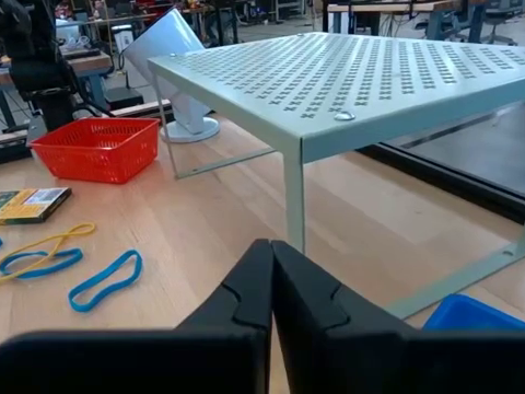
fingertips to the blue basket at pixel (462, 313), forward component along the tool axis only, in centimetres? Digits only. 5.0
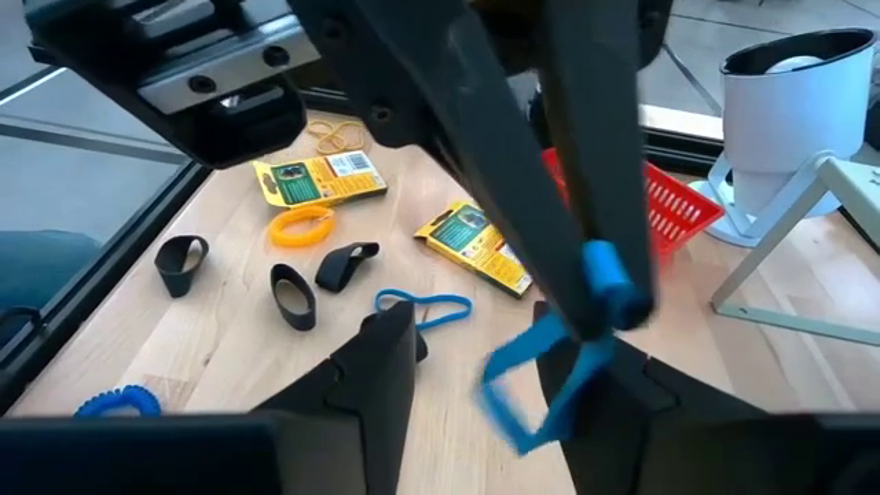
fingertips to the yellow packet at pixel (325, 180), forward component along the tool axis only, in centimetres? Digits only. 33.0
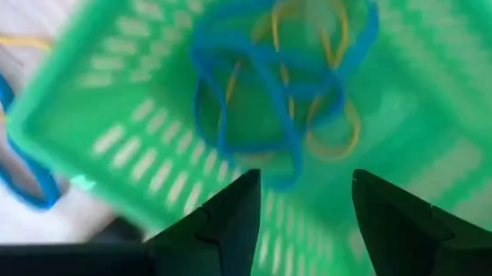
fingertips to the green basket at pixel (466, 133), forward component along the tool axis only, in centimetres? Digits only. 3.2
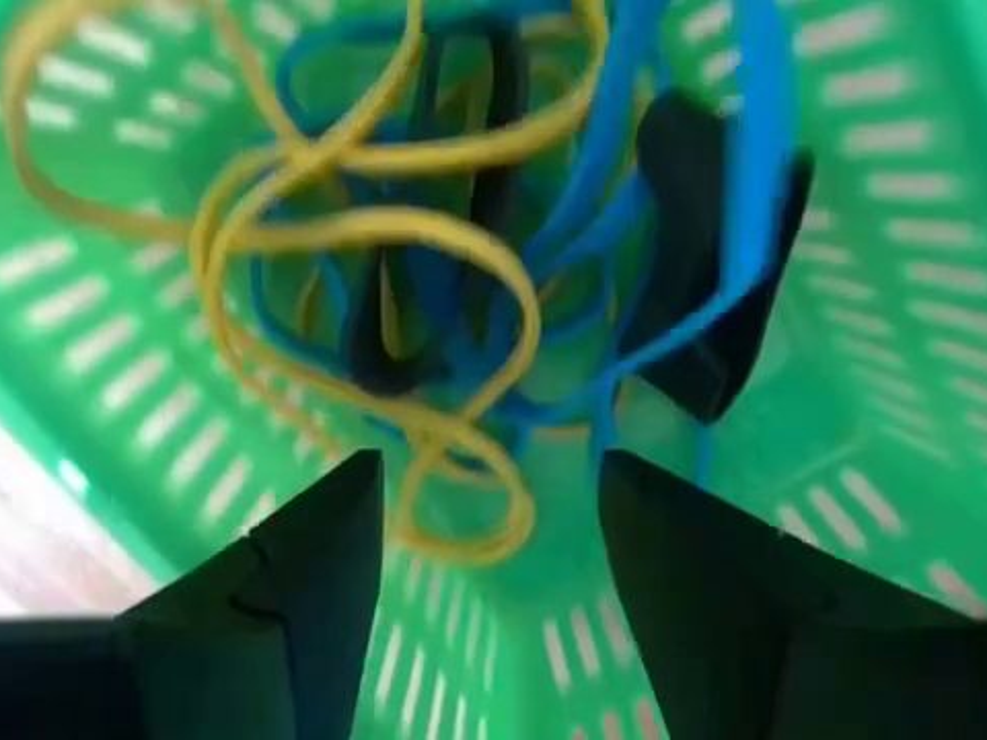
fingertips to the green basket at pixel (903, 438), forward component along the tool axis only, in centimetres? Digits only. 1.4
